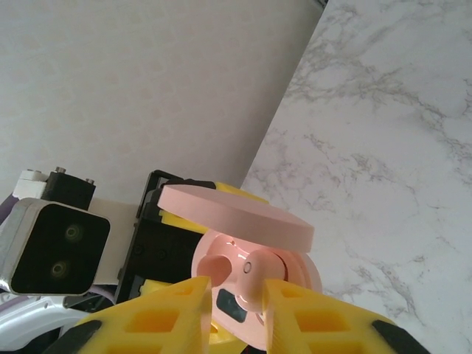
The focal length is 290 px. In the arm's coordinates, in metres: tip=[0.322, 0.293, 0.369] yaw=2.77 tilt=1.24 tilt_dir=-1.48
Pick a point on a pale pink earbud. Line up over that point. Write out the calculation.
Pale pink earbud: pixel (262, 265)
Spot straight below the gripper: (247, 291)
Gap right in the picture ≈ 0.005 m
Gap up in the picture ≈ 0.008 m
Picture right, in the arm's axes = (cos(yaw), sin(yaw)) = (cos(2.77), sin(2.77)) = (-0.932, 0.363)
Picture up, in the arm's axes = (-sin(yaw), cos(yaw)) = (-0.363, -0.932)
Move = gap right · picture right + gap up · picture up = 0.005 · (-0.932, 0.363) + 0.008 · (-0.363, -0.932) = (-0.008, -0.006) m
Target = tip + move = (0.322, 0.293) + (-0.008, -0.006) = (0.314, 0.287) m
Length of the move = √((-0.008)² + (-0.006)²) = 0.010 m
Lined up before the move (within 0.02 m)? 0.010 < 0.02, so yes
